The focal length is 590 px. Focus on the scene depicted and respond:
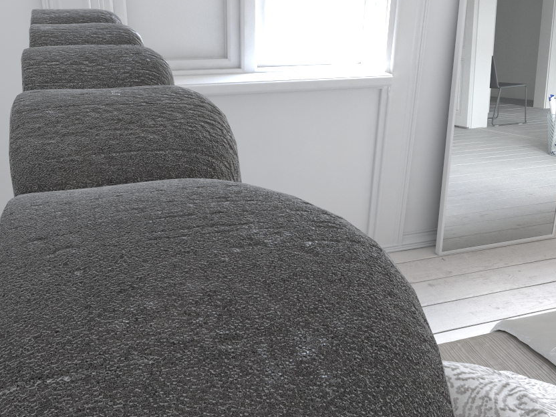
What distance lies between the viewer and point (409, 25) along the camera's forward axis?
2.35 m

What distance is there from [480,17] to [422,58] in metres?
0.28

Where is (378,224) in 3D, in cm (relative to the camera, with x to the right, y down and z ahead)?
(45, 7, 266)

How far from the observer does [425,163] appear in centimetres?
265

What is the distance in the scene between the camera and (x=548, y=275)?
2.55m

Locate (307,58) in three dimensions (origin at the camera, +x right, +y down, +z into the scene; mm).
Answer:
(119, -599, 2384)

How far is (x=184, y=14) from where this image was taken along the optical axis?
221 centimetres

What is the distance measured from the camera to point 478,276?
8.30ft

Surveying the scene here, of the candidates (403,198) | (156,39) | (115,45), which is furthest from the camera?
(403,198)

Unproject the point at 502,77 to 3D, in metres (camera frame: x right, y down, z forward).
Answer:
(0.96, -0.56, 2.53)

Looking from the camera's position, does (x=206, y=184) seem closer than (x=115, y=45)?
Yes

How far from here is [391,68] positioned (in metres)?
2.39

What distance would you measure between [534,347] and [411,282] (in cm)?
132

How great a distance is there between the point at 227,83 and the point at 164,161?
192 cm

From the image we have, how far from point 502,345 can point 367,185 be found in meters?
1.45

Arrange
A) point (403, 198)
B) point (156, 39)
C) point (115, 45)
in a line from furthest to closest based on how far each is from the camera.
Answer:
1. point (403, 198)
2. point (156, 39)
3. point (115, 45)

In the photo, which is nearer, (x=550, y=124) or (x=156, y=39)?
(x=156, y=39)

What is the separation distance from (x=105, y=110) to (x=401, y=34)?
7.38 ft

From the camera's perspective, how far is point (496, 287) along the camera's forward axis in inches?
96.4

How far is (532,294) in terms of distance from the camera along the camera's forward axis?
2405 millimetres

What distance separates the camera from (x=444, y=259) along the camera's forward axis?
8.76ft

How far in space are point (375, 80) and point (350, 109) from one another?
6.6 inches

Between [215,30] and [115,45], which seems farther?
[215,30]
